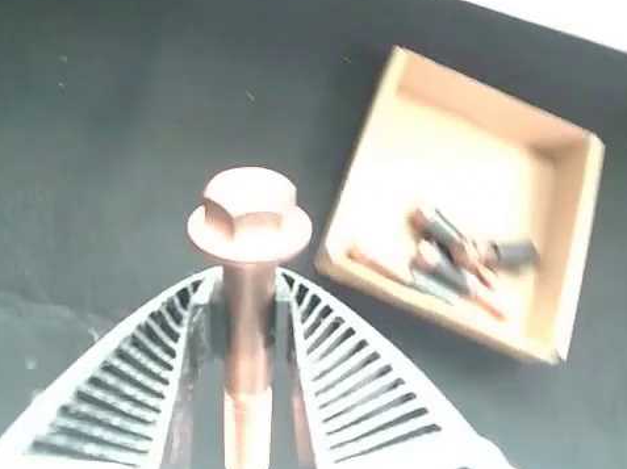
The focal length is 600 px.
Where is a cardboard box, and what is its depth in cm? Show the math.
Location: (511, 171)
Endpoints: (353, 159), (586, 253)
Size in pixels = √((586 - 353)² + (253 - 159)²) = 251 px
Actual size ≈ 17.6 cm
Depth = focal length × actual size / size in pixels = 600 × 17.6 / 251 = 42.1 cm
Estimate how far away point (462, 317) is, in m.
0.377
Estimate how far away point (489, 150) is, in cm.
45.6
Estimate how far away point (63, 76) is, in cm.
39.5
